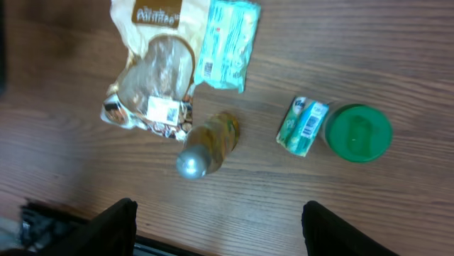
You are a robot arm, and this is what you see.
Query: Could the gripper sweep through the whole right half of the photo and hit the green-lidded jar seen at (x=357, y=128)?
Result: yes
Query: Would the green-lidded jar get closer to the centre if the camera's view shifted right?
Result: yes
